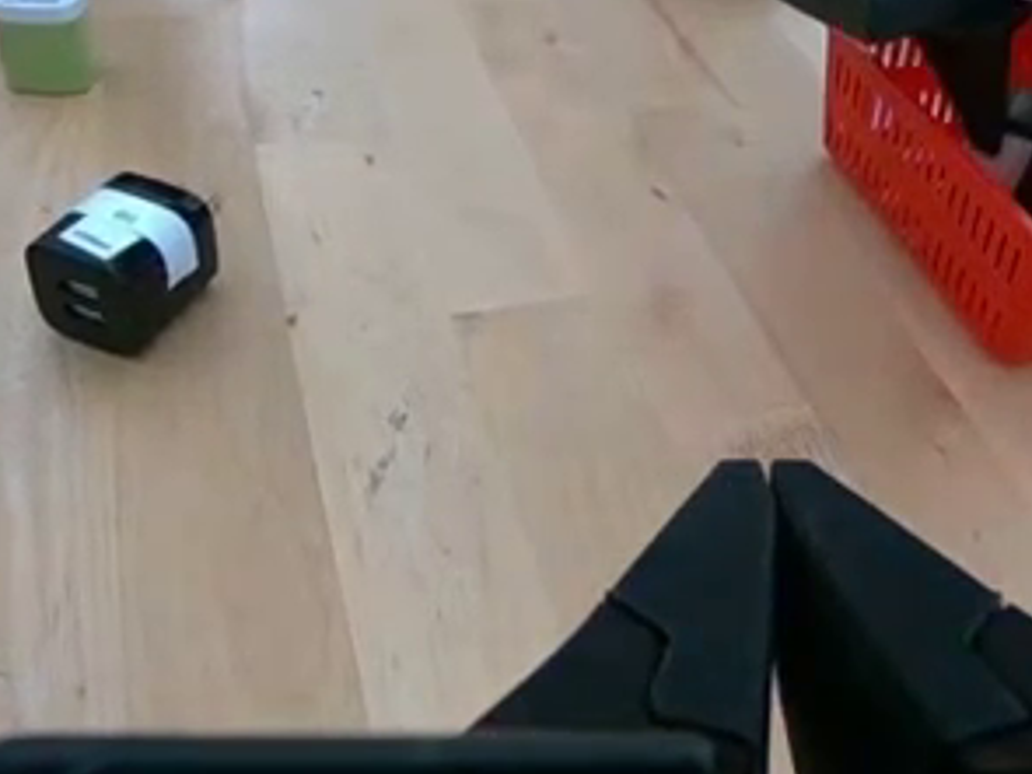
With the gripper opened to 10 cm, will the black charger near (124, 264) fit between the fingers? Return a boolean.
True
